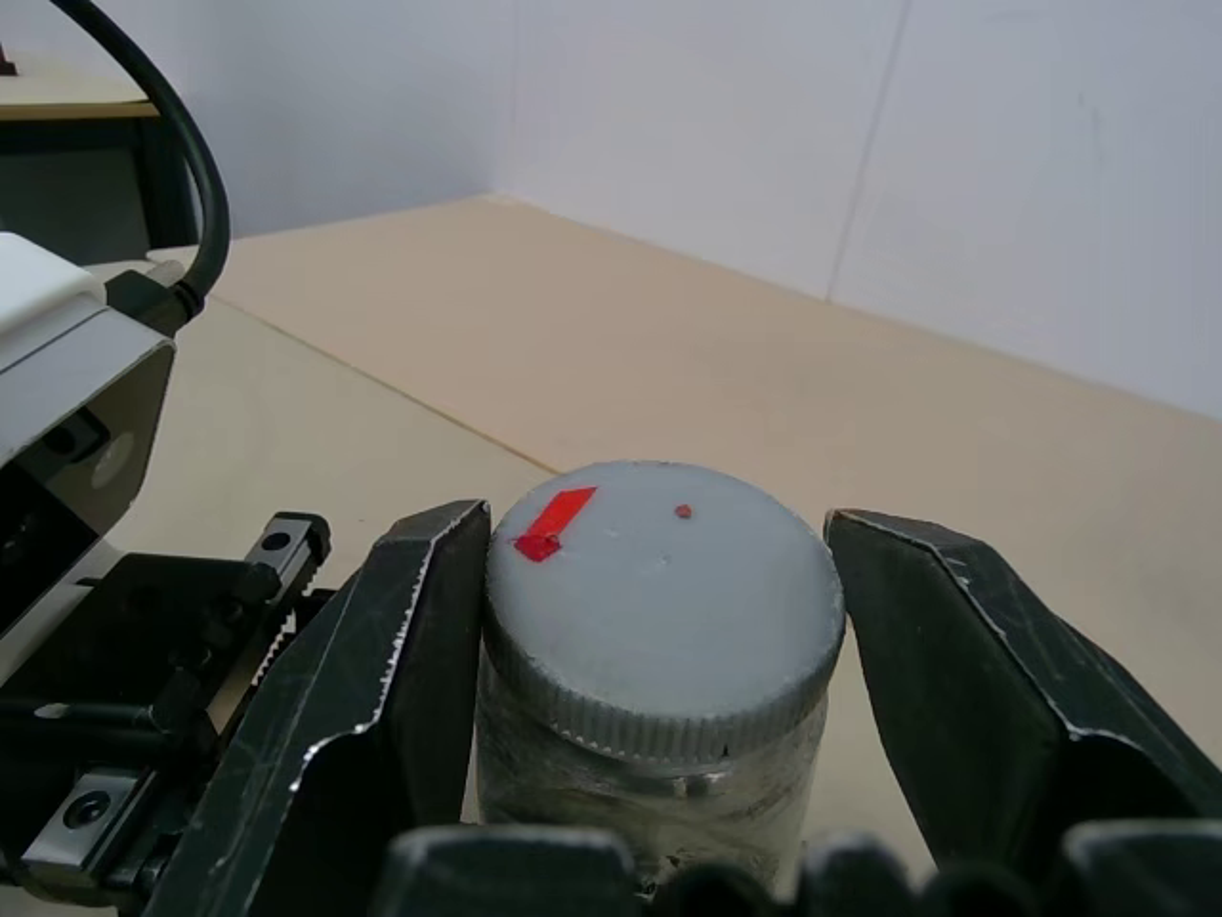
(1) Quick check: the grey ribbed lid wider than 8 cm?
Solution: No
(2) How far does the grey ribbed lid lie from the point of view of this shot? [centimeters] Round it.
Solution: 8
